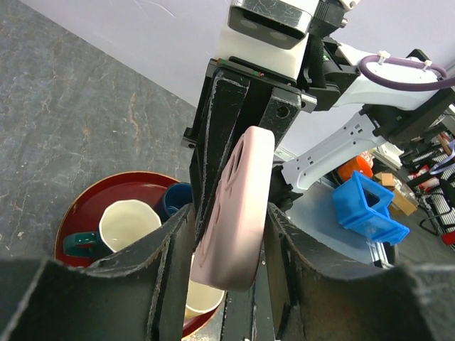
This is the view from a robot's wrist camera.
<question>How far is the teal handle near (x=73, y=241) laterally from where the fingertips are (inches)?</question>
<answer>It's 7.6 in to the left.</answer>
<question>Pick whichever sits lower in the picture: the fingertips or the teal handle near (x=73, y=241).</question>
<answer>In the picture, the teal handle near (x=73, y=241) appears lower than the fingertips.</answer>
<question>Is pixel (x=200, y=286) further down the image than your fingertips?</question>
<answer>Yes.</answer>
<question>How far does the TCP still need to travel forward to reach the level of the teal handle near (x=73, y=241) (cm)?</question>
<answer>Something like 6.8 cm.</answer>
